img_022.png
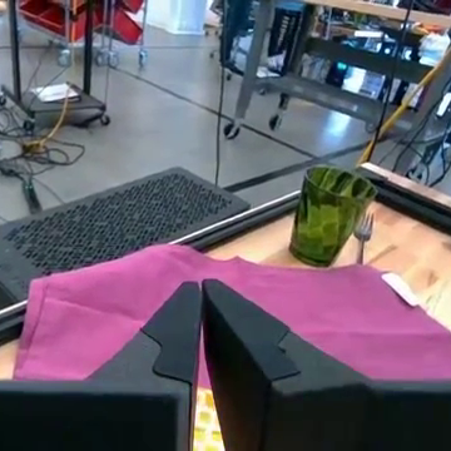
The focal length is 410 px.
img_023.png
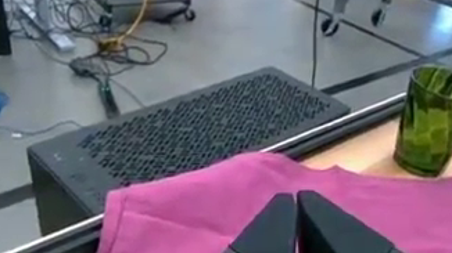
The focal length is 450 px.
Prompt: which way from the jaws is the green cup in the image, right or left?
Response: right

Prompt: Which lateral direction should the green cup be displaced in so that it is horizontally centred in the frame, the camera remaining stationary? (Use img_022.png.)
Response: left

